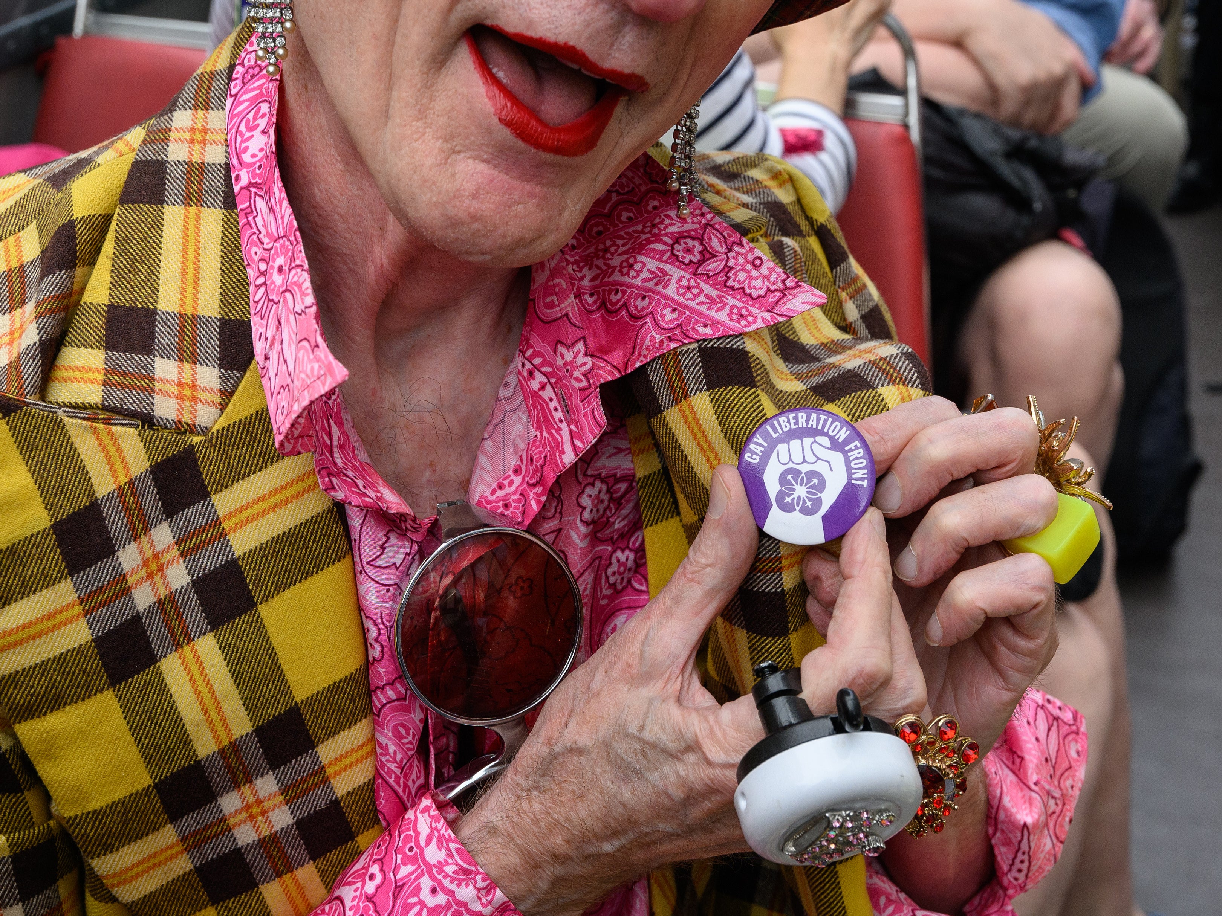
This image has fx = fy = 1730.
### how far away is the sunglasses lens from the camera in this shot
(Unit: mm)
572

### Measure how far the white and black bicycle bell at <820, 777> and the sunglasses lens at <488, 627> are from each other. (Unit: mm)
145

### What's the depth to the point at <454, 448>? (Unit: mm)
612

